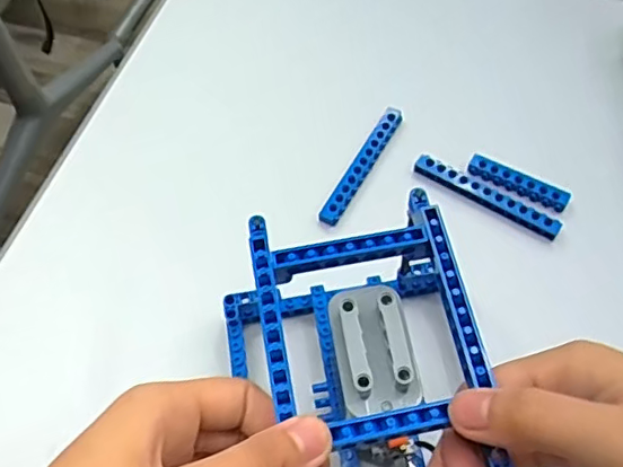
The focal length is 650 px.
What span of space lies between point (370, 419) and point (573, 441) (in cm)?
6.8

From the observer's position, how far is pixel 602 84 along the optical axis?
1.430ft

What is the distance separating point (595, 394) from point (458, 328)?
52 millimetres

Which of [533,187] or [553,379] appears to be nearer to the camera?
[553,379]

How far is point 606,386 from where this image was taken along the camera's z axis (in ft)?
0.73

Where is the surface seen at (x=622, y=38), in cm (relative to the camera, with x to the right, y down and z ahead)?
(21.2, -13.2, 43.9)

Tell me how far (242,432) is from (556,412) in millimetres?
115

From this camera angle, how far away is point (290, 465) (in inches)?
8.19

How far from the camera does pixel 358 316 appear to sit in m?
0.27

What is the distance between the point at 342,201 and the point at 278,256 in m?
0.14

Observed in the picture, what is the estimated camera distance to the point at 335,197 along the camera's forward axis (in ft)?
1.31

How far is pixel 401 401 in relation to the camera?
26.1 cm

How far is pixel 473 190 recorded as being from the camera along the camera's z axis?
402 mm

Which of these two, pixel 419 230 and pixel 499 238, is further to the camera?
pixel 499 238

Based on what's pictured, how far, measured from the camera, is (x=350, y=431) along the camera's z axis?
0.23 metres

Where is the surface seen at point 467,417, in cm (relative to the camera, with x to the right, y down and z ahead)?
(5.4, 6.3, 22.1)

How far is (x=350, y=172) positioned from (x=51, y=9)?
1326 millimetres

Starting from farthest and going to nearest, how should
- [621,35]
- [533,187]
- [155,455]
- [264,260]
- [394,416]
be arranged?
[621,35], [533,187], [264,260], [394,416], [155,455]

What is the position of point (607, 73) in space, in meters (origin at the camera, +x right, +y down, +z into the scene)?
(0.200, -0.108, 0.437)

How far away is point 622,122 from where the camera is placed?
0.43 m

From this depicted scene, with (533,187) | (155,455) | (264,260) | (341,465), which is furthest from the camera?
(533,187)

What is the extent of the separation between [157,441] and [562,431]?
128 millimetres

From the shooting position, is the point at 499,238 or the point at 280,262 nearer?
the point at 280,262
